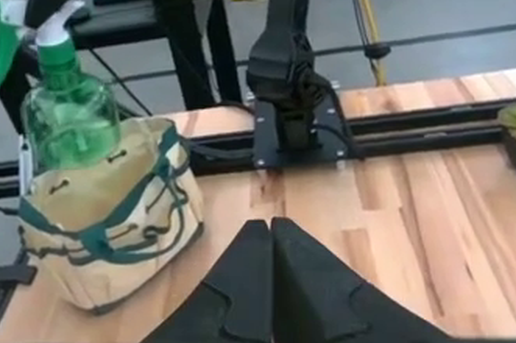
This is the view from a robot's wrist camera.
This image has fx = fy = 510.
- Were the fabric bag at (108, 222) exchanged with an item placed at the very middle of the picture, in which direction, left or right, would the item be carried?
- left
- To find the spray bottle at (60, 89) in a copy of this photo flipped top-to-bottom, should you look on the left or right?
- left
